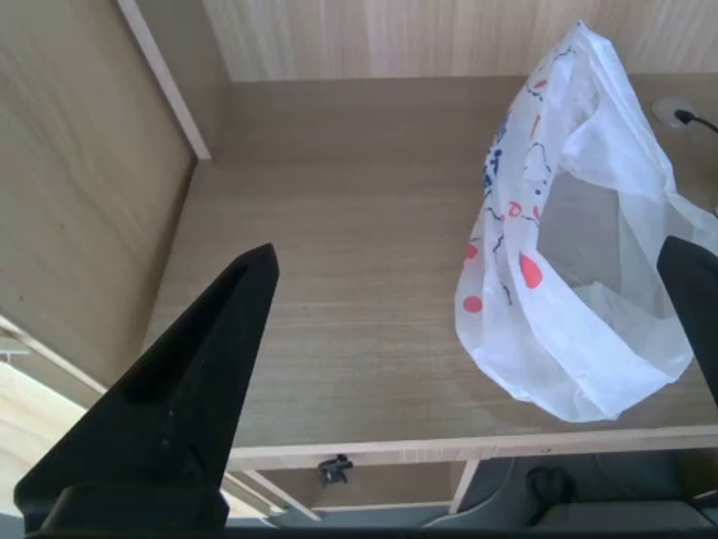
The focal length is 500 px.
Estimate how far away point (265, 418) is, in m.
0.39
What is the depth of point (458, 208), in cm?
50.0
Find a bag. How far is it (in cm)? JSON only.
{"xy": [567, 322], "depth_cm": 34.0}
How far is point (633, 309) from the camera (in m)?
0.43
